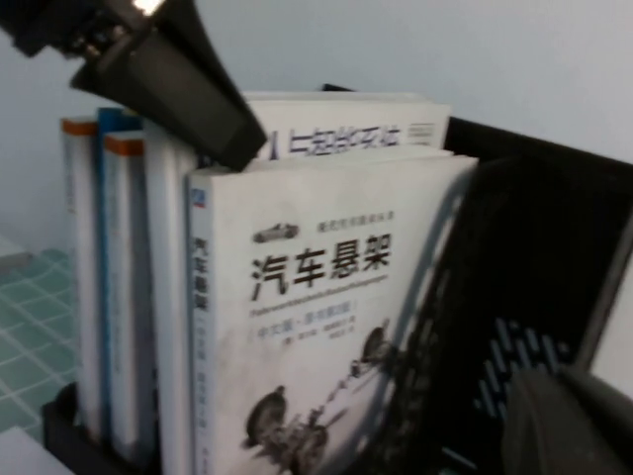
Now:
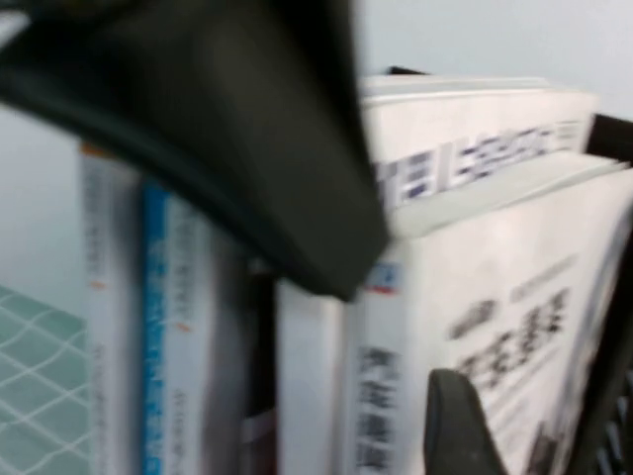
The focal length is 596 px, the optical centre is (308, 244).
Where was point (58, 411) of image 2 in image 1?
hidden
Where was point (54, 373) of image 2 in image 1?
hidden
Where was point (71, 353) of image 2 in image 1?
hidden
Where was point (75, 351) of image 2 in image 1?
hidden
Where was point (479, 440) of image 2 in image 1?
on the gripper
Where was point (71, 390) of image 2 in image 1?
hidden
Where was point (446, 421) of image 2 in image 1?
on the gripper
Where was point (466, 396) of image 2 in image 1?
on the gripper
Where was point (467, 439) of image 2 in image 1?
on the gripper
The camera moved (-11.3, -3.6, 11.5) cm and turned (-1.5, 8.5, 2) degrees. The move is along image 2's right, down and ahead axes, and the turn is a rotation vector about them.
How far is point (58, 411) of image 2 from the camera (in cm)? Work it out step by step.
Same point in image 1: hidden, so can't triangulate
Depth ≈ 49.3 cm
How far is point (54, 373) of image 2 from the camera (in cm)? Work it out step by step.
Same point in image 1: hidden, so can't triangulate
Depth ≈ 53.4 cm
